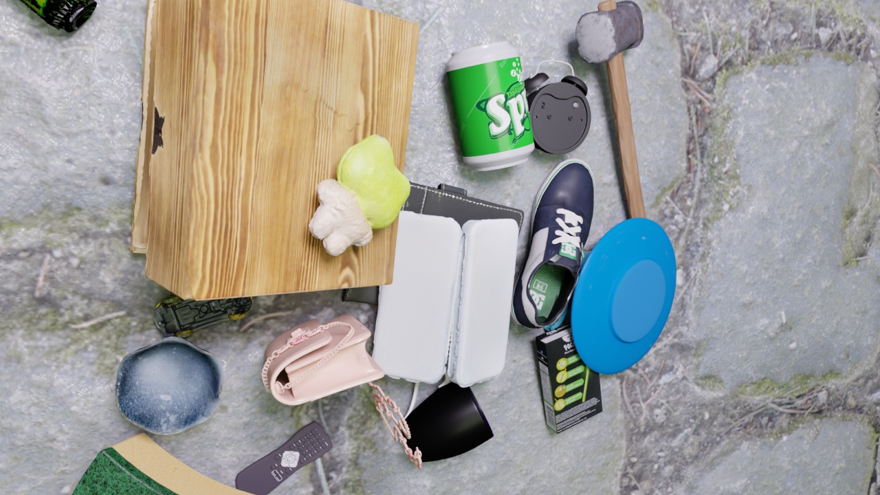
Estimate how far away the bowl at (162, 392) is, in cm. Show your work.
Edges: (115, 385), (221, 385)
True span ≈ 11.8 cm
Span in the image = 221 − 115 = 106 px
Focal length ≈ 630 px
Distance from the camera = focal length × true span / span in the image = 630 × 11.8 / 106 = 70.1 cm
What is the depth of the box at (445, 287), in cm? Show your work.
Edges: (450, 217), (431, 384)
True span ≈ 20.3 cm
Span in the image = √((450 − 431)² + (384 − 217)²) = 168 px
Distance from the camera = focal length × true span / span in the image = 630 × 20.3 / 168 = 76.1 cm
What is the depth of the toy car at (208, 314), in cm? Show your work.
Edges: (153, 312), (245, 315)
True span ≈ 10.4 cm
Span in the image = √((245 − 153)² + (315 − 312)²) = 92 px
Distance from the camera = focal length × true span / span in the image = 630 × 10.4 / 92 = 71.2 cm
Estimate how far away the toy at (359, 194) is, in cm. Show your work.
Edges: (311, 235), (393, 154)
True span ≈ 10.8 cm
Span in the image = √((393 − 311)² + (235 − 154)²) = 115 px
Distance from the camera = focal length × true span / span in the image = 630 × 10.8 / 115 = 59.2 cm
